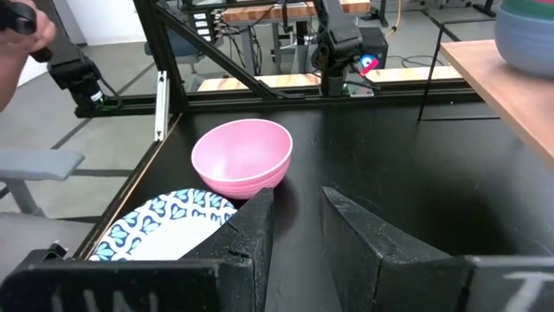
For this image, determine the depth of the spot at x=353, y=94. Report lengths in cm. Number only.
61.6
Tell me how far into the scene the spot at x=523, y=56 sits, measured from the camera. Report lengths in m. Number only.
0.322
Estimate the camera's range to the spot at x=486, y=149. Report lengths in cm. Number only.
46.0
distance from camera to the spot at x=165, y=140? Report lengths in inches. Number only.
23.2
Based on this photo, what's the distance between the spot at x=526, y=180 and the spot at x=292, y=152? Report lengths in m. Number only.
0.349
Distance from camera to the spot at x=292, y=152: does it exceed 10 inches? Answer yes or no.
yes
